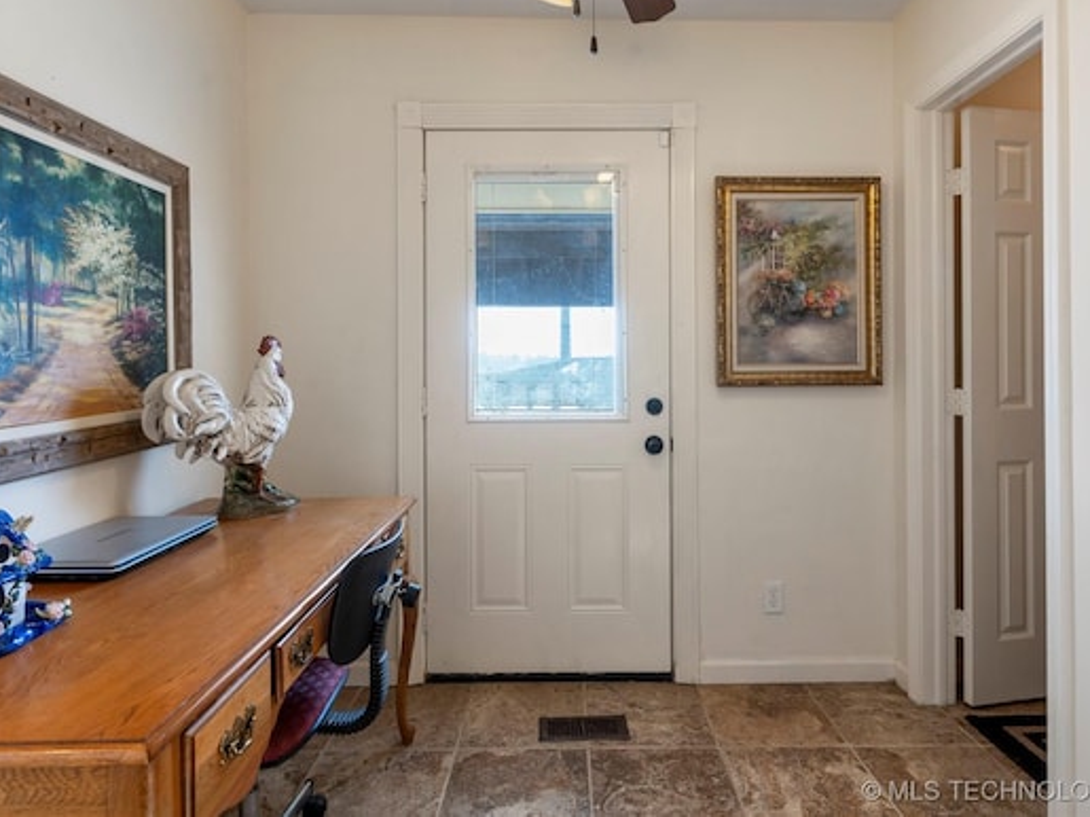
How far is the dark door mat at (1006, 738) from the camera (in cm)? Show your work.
Opposite edges: (965, 719), (1045, 719)
True size ≈ 25.7 cm
Size in pixels = 1045 − 965 = 80 px
Focal length ≈ 630 px
Distance from the camera = focal length × true size / size in pixels = 630 × 25.7 / 80 = 202.4 cm
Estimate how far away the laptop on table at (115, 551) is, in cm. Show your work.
Opposite edges: (35, 574), (214, 515)
True size ≈ 40.4 cm
Size in pixels = √((214 − 35)² + (574 − 515)²) = 188 px
Distance from the camera = focal length × true size / size in pixels = 630 × 40.4 / 188 = 135.4 cm
